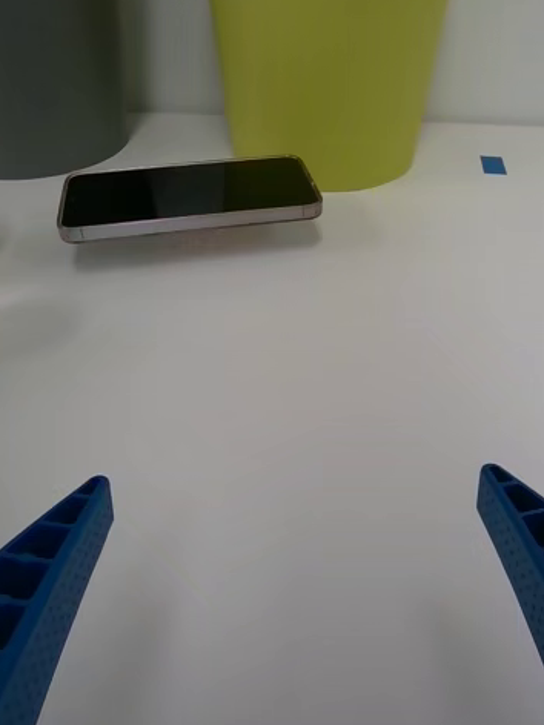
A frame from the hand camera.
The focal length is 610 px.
Question: how far away is point (123, 269) from the camera in this shot
Answer: around 0.384 metres

Question: how far away is point (524, 397) from the camera in this shot
Answer: around 0.291 metres

Question: how far away is point (500, 392) from the camera in this shot
Answer: around 0.294 metres

Question: how far away is point (254, 163) from the camera in this shot
Answer: around 0.413 metres

Question: how far away is point (403, 444) from the camera in this shot
Answer: around 0.271 metres

Question: how far away is point (77, 128) from the camera in this shot
Answer: around 0.483 metres

Question: Camera distance of point (472, 266)?
Answer: around 0.380 metres

